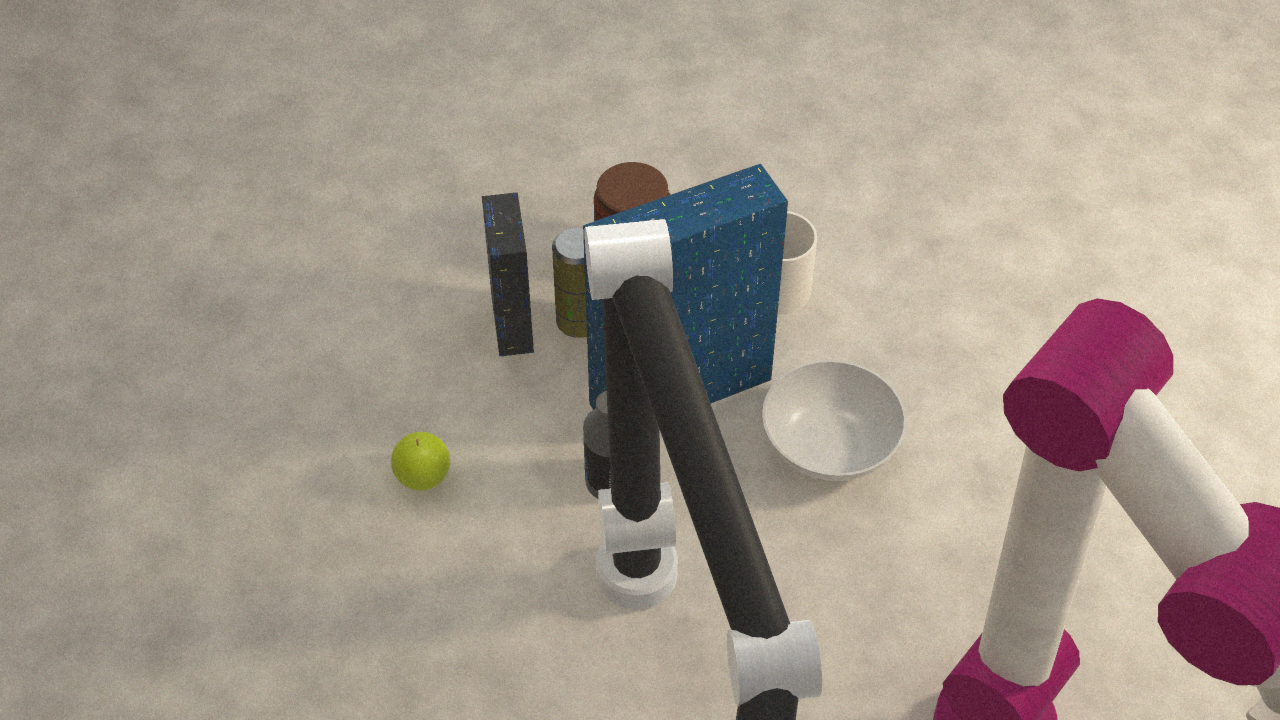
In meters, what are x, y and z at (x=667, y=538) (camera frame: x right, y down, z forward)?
(0.027, 0.172, 1.739)

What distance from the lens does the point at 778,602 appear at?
4.871 feet

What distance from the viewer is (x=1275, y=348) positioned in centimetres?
203.1

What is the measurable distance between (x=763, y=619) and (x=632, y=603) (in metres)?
0.352

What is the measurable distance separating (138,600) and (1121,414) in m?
1.032

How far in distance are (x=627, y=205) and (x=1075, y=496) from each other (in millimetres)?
760

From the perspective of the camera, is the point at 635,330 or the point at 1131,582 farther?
the point at 1131,582

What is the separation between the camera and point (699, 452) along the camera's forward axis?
4.897 feet

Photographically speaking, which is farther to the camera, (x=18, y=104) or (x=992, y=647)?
(x=18, y=104)

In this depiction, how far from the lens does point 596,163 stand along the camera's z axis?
2.211 meters

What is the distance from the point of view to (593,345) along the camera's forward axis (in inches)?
73.90

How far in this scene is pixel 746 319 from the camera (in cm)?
189.3

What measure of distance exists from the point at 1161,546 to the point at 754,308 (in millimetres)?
689

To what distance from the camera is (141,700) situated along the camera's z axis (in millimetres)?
1755

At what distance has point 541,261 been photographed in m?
2.111

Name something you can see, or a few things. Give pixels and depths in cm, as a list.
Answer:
- box [508,273]: 191.4 cm
- bowl [834,419]: 196.3 cm

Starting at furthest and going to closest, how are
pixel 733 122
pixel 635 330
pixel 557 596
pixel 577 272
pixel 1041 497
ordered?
1. pixel 733 122
2. pixel 577 272
3. pixel 557 596
4. pixel 635 330
5. pixel 1041 497

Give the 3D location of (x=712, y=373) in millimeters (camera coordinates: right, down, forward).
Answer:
(78, 15, 1938)
